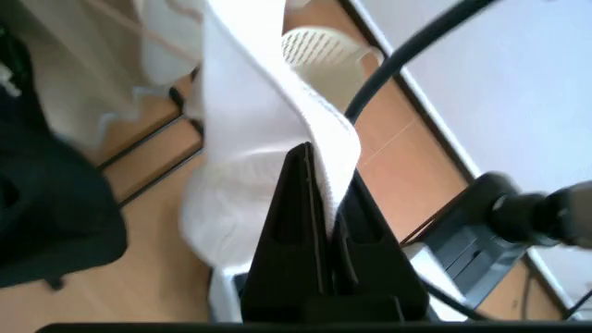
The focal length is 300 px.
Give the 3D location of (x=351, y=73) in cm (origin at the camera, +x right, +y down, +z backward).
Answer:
(24.2, -39.3, -124.8)

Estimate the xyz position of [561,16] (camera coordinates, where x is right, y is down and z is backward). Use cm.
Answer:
(82.6, -46.9, -92.2)

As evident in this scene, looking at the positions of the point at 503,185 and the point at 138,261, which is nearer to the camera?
the point at 503,185

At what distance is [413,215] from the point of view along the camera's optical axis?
1.504 m

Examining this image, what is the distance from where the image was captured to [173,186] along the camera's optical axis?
4.026 feet

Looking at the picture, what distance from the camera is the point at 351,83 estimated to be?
4.087 ft

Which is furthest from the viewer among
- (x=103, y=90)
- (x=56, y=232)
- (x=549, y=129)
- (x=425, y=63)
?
(x=425, y=63)

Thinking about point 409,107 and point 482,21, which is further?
point 409,107

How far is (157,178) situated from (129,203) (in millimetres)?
143

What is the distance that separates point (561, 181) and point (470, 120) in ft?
1.414

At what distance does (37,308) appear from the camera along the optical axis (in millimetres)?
1043

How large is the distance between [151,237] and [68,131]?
1.536 ft

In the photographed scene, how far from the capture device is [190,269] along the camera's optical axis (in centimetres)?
118.2

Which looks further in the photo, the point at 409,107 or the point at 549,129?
the point at 409,107

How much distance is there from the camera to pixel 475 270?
1.612ft

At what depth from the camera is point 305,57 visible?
4.388ft

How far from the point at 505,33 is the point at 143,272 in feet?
5.209

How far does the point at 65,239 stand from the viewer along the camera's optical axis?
47.2 cm

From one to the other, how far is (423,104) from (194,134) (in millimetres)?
1129

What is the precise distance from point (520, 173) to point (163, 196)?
157.4cm

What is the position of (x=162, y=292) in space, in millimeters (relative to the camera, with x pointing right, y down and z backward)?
(-493, 471, -1143)

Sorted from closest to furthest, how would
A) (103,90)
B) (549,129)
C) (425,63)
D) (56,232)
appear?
(56,232) → (103,90) → (549,129) → (425,63)

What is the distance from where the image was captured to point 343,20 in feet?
5.134
